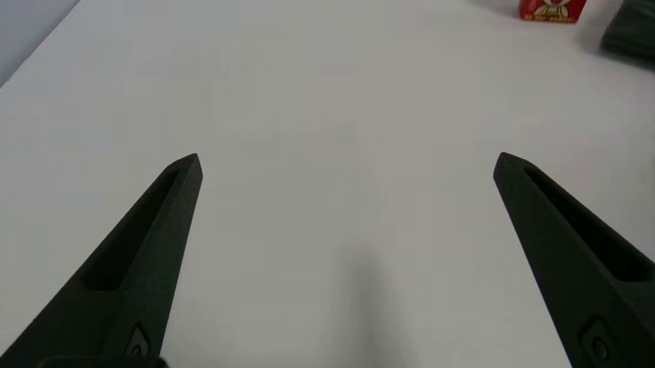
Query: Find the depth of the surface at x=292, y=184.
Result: Approximately 0.246 metres.
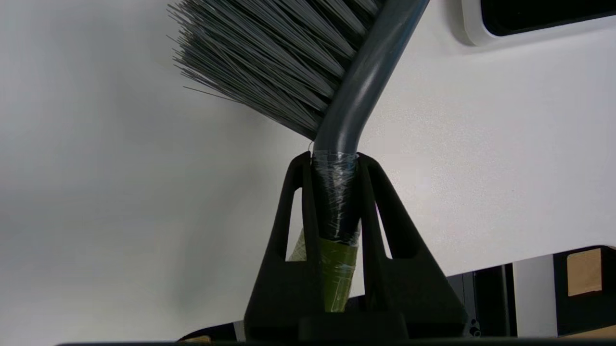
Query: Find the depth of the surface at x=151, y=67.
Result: Approximately 0.177 metres.
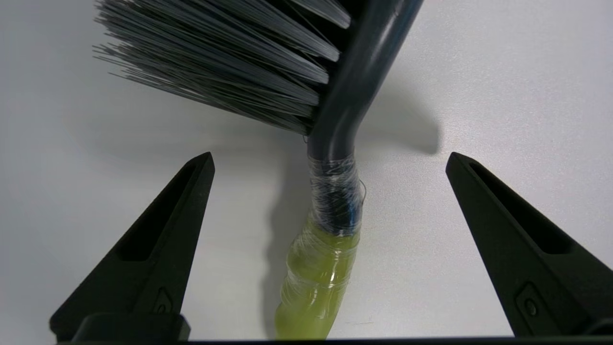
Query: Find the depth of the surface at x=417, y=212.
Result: Approximately 0.149 metres.
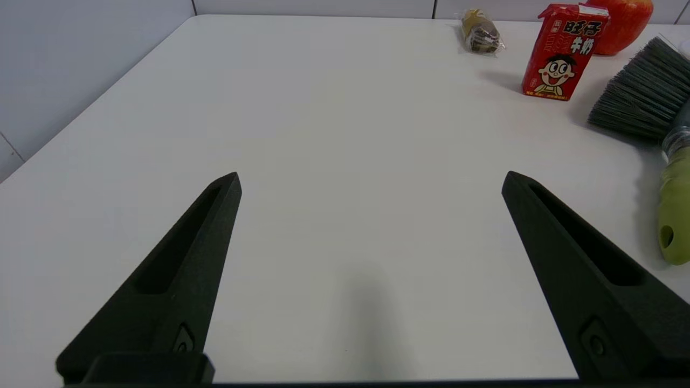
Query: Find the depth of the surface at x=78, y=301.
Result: Approximately 0.201 metres.
